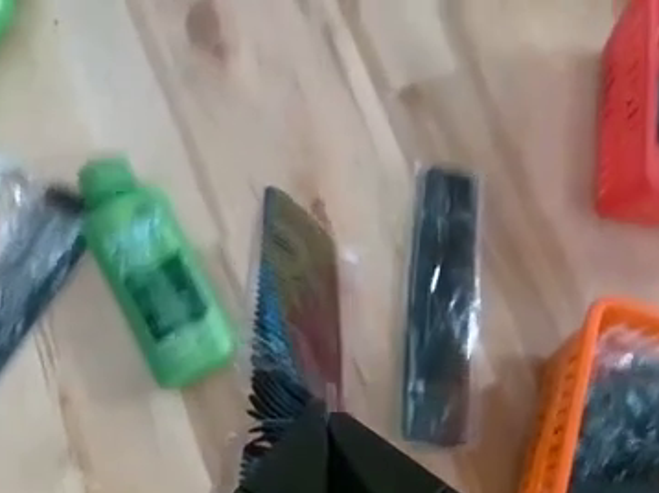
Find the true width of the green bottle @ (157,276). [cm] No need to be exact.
I'd put it at 4 cm.

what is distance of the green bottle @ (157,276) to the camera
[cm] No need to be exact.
Approximately 24 cm.

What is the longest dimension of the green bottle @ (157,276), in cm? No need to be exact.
I'd put the green bottle @ (157,276) at 10 cm.

